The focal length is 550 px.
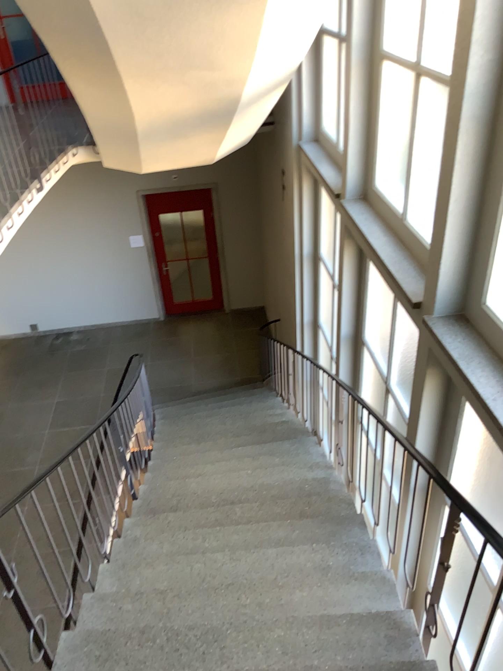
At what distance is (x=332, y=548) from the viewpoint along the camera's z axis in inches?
125

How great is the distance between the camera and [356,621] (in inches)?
99.1

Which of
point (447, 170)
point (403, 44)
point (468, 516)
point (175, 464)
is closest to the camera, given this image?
point (468, 516)

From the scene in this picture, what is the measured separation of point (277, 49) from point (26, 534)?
294 cm

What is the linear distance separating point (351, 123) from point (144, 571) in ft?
10.5

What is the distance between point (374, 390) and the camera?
4324mm

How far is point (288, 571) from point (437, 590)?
2.95ft

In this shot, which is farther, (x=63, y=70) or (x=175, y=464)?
(x=175, y=464)

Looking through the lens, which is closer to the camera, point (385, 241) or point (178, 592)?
point (178, 592)

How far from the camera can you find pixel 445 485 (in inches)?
81.1

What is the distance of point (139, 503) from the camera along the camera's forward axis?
4113mm

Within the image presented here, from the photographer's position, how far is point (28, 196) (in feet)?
15.0

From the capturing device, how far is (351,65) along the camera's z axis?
12.1 ft

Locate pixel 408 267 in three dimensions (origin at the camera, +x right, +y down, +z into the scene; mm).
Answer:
(891, -342, 3119)

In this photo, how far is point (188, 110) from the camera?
155 inches

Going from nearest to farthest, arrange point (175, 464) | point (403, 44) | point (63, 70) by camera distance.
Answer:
point (403, 44), point (63, 70), point (175, 464)

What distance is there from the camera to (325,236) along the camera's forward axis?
4.93 metres

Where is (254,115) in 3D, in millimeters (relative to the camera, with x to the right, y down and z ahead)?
(32, -1772, 4617)

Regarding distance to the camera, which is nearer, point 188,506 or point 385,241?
point 385,241

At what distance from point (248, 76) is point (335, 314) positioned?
2.14 metres

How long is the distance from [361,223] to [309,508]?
1985 millimetres

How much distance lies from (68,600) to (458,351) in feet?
6.96

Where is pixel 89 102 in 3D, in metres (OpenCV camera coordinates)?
(-1.13, -1.59, 3.90)
